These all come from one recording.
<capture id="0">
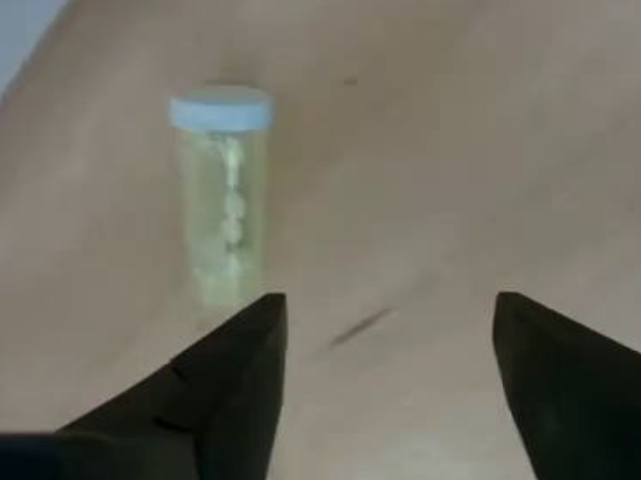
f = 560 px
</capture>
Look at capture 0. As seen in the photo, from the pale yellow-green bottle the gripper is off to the right.
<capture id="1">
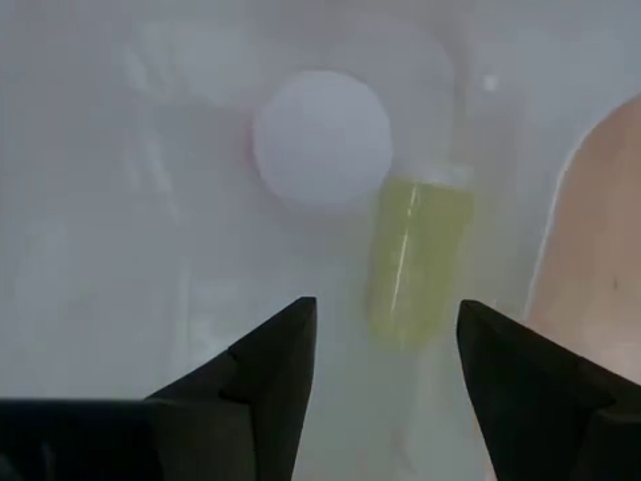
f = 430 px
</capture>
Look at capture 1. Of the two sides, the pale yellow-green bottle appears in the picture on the right.
